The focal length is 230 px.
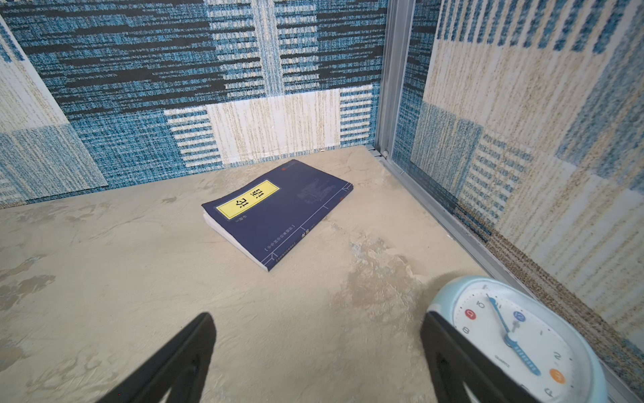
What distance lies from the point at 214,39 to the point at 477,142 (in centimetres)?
42.2

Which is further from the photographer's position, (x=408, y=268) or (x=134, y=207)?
(x=134, y=207)

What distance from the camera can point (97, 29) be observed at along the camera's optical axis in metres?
0.325

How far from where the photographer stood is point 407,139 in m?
0.452

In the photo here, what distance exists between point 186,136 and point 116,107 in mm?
107

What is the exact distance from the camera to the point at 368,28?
40.7cm

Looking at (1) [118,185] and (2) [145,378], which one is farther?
(1) [118,185]

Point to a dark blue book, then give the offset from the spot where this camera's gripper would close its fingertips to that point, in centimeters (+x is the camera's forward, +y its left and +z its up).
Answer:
(279, 209), offset (23.8, 5.8, 3.8)

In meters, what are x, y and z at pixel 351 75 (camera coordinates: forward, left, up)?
(0.440, -0.065, 0.226)

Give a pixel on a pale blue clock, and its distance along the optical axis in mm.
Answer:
(516, 342), 161 mm

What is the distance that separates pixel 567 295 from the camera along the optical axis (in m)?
0.234

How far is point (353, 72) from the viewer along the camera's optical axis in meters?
0.438

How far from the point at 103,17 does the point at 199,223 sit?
30.4 centimetres

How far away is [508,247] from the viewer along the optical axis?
0.939 feet

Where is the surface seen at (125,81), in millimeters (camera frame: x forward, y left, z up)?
(364, 311, 178)

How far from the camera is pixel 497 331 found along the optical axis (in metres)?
0.168

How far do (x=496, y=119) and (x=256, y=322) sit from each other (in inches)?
13.65

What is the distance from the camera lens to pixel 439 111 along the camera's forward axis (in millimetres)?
359

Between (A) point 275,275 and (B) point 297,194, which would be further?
(B) point 297,194
